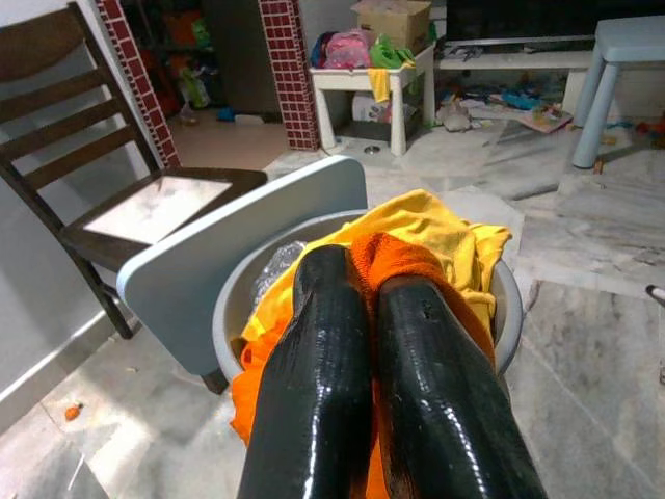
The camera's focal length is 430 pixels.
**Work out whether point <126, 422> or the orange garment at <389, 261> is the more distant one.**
Point <126, 422>.

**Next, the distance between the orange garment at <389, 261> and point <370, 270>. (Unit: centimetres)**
0.4cm.

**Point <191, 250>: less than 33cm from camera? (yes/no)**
No.

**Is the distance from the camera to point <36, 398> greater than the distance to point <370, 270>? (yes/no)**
Yes.

